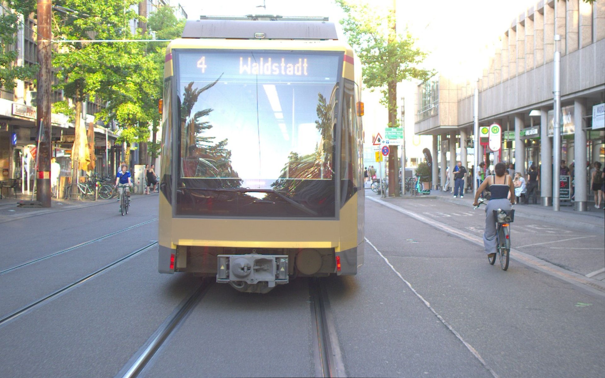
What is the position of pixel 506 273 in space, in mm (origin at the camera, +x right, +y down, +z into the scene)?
(3153, 1349, 16494)

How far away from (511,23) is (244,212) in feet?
127

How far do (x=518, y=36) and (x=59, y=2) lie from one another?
19.8 m

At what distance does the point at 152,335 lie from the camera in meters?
9.76

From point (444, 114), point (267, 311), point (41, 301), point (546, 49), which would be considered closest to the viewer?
point (267, 311)

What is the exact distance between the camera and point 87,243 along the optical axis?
2189cm

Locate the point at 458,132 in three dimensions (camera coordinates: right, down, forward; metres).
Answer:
(10.13, -3.37, 69.04)

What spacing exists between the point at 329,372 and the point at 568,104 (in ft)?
98.5

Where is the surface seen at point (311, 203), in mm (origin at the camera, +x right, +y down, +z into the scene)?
(119, 194, 11515)

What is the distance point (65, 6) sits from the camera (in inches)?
1541

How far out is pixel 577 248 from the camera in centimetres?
2171

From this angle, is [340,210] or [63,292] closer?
[340,210]

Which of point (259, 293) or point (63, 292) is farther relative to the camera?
point (63, 292)

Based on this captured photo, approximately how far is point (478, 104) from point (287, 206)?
4785cm

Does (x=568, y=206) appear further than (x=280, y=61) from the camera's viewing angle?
Yes

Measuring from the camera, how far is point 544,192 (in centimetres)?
4330

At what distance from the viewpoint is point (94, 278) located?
15.1m

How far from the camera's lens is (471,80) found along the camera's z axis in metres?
61.8

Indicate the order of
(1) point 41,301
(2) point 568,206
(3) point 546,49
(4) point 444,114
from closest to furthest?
1. (1) point 41,301
2. (2) point 568,206
3. (3) point 546,49
4. (4) point 444,114

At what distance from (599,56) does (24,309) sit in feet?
84.9

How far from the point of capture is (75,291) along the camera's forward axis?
44.0 feet

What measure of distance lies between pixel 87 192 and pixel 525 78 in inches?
756

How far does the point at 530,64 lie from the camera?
44790 millimetres
